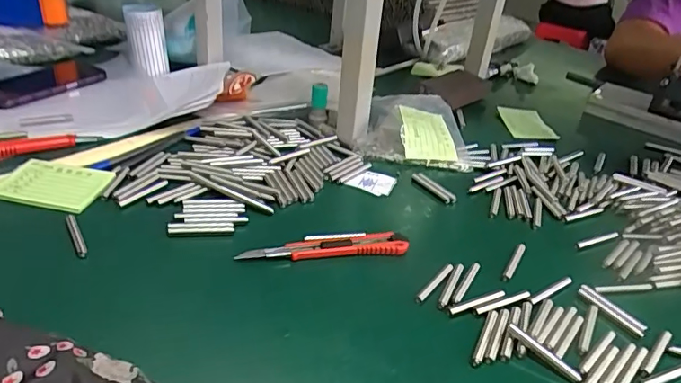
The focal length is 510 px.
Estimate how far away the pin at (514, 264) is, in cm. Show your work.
Edge pixels: (523, 243), (505, 280)
Real size parallel to the image plane ~ 3.8 cm
Apparent size = sqrt((523 - 505)**2 + (280 - 243)**2) = 41 px
Depth = focal length * real size / apparent size = 510 * 3.8 / 41 = 47.3 cm
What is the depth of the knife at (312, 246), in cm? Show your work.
Edge pixels: (233, 256), (408, 249)
Real size parallel to the image plane ~ 15.8 cm
Apparent size = sqrt((408 - 233)**2 + (256 - 249)**2) = 175 px
Depth = focal length * real size / apparent size = 510 * 15.8 / 175 = 46.0 cm
